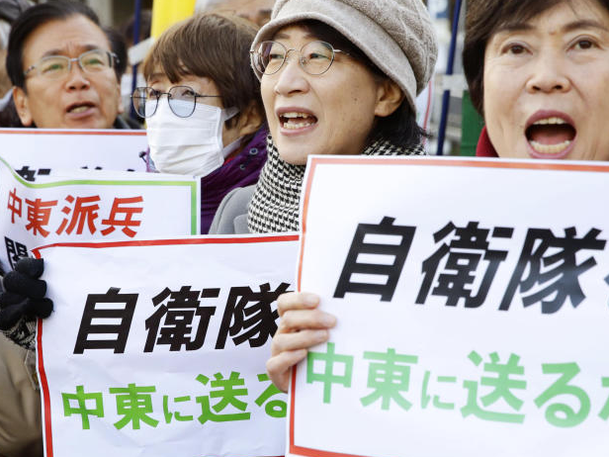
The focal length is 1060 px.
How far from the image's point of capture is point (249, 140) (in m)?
3.92

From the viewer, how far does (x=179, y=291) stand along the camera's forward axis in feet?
9.18

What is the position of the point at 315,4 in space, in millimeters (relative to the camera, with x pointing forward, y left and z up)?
(2902, -31, 611)

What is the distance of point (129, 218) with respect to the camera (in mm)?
3498

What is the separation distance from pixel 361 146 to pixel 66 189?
1052 mm

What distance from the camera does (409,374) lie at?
7.12 feet

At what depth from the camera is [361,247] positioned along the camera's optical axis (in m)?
2.23

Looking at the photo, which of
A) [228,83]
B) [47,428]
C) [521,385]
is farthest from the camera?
[228,83]

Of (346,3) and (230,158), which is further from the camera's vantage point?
(230,158)

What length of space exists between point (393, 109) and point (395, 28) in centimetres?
23

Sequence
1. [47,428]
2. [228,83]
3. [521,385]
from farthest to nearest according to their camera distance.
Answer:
[228,83] → [47,428] → [521,385]

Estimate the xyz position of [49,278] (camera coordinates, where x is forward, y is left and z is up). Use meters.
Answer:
(2.81, 0.68, -0.13)

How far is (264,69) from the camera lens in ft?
10.0

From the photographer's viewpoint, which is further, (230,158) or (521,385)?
(230,158)

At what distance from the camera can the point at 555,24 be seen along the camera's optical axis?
230 cm

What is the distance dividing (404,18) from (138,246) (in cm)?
98

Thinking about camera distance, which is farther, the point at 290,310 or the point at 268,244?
the point at 268,244

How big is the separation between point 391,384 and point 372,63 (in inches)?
44.1

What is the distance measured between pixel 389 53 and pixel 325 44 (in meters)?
0.19

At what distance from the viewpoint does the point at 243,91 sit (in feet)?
12.6

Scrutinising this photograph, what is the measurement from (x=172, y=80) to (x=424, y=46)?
45.4 inches

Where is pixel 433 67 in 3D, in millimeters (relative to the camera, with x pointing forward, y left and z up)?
(3199, -387, 482)

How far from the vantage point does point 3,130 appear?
171 inches
